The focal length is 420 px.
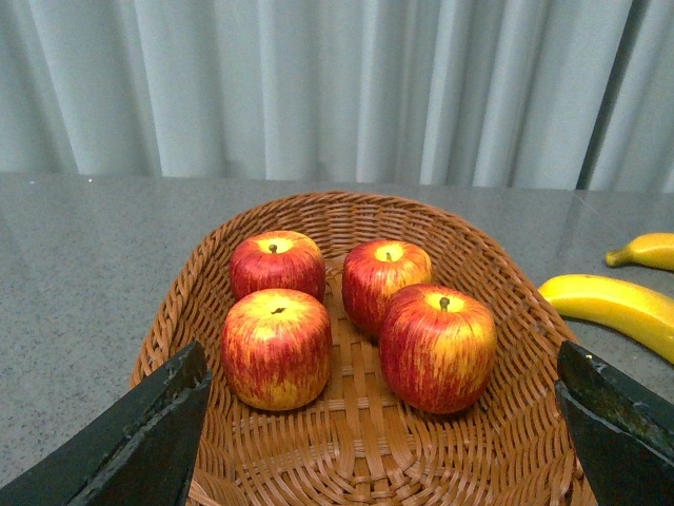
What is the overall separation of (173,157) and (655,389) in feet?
2.10

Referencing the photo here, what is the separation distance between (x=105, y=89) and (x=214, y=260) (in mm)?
453

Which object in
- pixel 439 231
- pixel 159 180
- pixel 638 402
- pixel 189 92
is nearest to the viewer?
pixel 638 402

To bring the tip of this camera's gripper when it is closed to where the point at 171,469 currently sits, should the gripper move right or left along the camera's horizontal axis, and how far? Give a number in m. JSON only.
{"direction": "left", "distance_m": 0.041}

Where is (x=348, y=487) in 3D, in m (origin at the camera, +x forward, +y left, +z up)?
(0.217, -0.006, -0.118)

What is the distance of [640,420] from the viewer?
0.07 m

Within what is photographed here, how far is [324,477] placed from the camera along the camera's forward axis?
0.726 feet

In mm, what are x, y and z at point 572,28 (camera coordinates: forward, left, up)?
(553, -313, 306)

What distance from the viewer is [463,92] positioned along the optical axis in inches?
24.05

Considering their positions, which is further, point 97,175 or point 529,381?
point 97,175

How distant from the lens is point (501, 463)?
0.22 metres

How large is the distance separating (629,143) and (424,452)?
0.62 metres

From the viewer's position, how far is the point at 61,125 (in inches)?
25.54

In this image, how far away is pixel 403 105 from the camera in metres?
0.63

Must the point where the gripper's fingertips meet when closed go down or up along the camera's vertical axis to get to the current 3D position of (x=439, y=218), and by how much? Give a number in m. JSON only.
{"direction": "up", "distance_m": 0.058}

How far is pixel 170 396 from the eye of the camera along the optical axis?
7.8 centimetres

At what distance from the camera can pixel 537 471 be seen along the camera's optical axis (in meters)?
0.20

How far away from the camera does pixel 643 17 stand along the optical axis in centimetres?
53.0

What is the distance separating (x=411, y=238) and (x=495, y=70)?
13.24 inches

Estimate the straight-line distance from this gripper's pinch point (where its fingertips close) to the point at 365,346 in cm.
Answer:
21.6

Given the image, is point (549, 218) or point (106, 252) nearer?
point (106, 252)

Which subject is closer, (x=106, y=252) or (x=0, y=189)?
(x=106, y=252)

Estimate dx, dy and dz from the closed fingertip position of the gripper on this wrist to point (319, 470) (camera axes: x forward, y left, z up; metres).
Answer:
(0.122, 0.018, -0.092)

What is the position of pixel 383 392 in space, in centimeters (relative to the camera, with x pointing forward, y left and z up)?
(27.2, -3.0, -8.6)

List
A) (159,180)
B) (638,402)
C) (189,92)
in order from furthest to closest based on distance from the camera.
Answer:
(159,180), (189,92), (638,402)

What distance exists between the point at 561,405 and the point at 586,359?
0.01 m

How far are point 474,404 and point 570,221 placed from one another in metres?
0.38
